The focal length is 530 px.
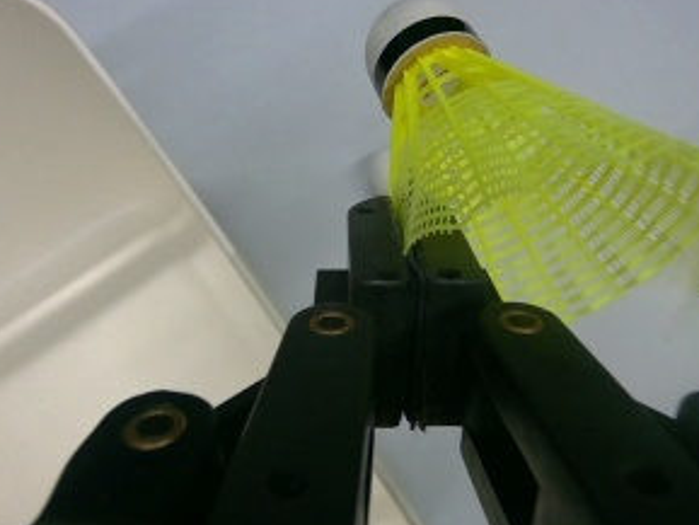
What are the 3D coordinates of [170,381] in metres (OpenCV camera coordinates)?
(-0.088, 0.058, 0.259)

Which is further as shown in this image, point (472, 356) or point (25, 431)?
point (25, 431)

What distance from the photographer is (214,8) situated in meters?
0.295

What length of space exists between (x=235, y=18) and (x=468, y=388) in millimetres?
274

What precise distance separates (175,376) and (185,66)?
0.547 ft

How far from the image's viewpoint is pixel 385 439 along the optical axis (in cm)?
26.2

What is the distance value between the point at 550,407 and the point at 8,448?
0.276 metres

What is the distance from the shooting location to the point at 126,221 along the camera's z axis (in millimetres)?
265

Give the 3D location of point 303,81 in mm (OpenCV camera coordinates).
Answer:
(-25, -100, 290)

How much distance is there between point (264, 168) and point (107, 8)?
0.425ft

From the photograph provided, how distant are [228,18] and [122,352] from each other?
19.0 cm

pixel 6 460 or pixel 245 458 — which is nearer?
pixel 245 458

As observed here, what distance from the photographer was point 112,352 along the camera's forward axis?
260 mm

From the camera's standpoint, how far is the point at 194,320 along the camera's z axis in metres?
0.264

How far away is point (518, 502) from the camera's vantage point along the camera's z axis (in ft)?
0.230

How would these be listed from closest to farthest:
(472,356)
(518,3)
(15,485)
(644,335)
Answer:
(472,356), (15,485), (644,335), (518,3)

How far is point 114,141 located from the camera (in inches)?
8.52

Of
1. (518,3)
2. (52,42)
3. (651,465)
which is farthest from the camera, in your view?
(518,3)

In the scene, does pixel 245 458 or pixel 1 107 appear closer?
pixel 245 458

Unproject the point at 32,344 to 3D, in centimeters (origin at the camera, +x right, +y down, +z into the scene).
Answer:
(-15.5, 4.0, 25.9)

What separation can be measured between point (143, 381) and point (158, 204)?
3.47 inches

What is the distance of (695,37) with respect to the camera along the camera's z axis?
299 mm

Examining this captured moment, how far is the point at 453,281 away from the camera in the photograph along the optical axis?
85 mm
